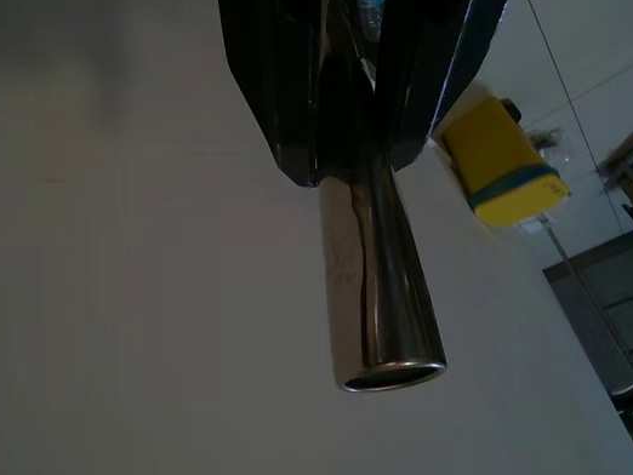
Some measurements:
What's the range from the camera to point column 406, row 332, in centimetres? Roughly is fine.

8 centimetres

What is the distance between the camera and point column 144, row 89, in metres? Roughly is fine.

0.39 metres

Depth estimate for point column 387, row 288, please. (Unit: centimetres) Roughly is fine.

8 centimetres

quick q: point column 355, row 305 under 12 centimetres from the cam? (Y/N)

Y

